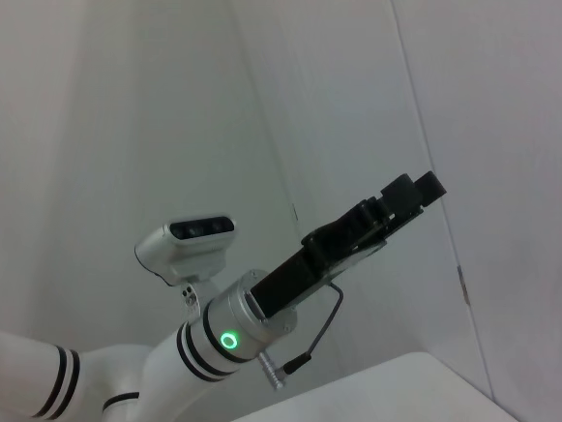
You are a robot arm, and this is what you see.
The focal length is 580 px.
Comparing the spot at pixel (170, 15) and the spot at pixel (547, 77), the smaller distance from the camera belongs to the spot at pixel (547, 77).
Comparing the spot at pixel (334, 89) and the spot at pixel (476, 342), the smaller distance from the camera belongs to the spot at pixel (476, 342).
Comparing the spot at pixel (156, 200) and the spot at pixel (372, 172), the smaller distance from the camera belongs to the spot at pixel (372, 172).
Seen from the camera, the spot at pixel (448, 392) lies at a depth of 0.678m.
